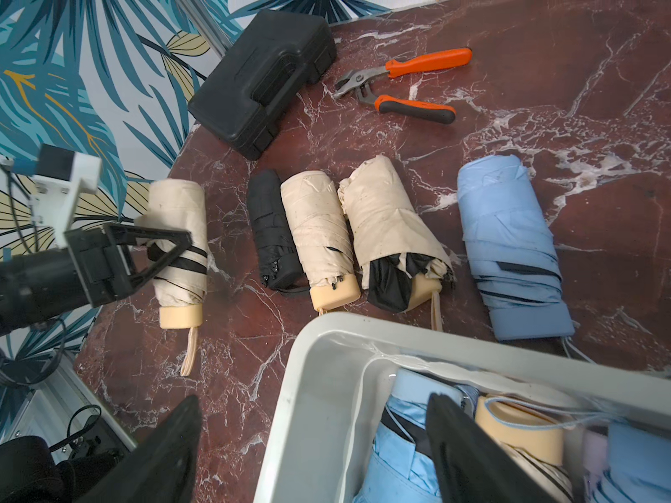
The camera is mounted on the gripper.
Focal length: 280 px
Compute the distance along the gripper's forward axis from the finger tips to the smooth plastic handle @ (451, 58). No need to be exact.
36 cm forward.
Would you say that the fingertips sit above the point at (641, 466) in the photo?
Yes.
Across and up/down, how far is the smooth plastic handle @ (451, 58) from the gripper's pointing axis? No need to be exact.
Go 17 cm to the right and 13 cm up.
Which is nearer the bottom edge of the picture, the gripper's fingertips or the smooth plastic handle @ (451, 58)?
The gripper's fingertips are closer to the bottom edge than the smooth plastic handle @ (451, 58).
